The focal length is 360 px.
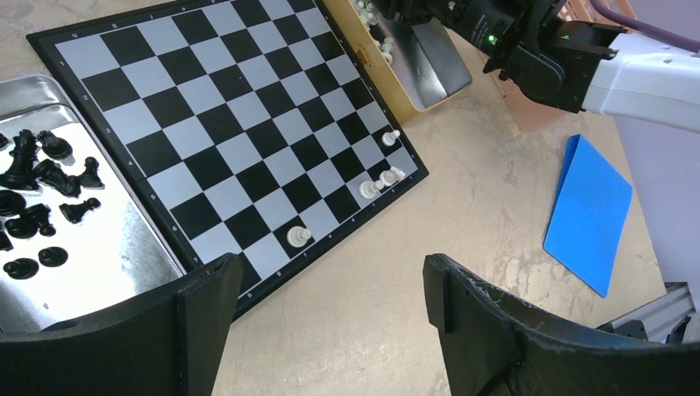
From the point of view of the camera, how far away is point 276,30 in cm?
37.8

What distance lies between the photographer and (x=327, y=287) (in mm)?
363

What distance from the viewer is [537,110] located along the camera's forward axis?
0.53 m

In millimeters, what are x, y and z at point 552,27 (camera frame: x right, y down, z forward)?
(185, -163, 330)

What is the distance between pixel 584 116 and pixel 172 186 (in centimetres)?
70.0

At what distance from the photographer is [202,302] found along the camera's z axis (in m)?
0.11

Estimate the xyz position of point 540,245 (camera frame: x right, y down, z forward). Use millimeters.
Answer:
(275, 65, 525)

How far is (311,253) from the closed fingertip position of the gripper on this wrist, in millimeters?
203

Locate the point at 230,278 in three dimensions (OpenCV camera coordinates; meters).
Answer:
(-0.047, 0.029, 0.132)

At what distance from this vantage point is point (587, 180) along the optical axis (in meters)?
0.60

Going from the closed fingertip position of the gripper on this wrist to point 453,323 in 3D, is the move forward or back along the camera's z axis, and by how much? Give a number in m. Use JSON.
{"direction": "back", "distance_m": 0.035}

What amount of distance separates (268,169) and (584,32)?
12.49 inches

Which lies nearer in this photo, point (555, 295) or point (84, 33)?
point (84, 33)

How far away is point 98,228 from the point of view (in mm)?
283

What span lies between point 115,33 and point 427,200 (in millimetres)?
361

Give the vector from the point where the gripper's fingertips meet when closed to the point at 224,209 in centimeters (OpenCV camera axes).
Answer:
(-11.0, -1.8, 16.9)

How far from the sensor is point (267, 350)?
32.5 centimetres

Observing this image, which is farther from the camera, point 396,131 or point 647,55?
point 396,131

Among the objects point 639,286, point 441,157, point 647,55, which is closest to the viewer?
point 647,55

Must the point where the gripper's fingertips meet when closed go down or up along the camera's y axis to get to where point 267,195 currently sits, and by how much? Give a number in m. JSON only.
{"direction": "up", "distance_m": 0.031}

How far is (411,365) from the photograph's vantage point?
389 millimetres

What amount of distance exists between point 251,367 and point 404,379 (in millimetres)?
166

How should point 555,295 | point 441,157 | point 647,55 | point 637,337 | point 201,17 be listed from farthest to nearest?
point 637,337 > point 555,295 > point 441,157 > point 201,17 > point 647,55

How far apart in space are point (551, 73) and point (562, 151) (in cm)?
34.5

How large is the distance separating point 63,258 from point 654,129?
931 mm

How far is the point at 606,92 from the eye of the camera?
0.30 meters

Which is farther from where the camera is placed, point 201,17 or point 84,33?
point 201,17
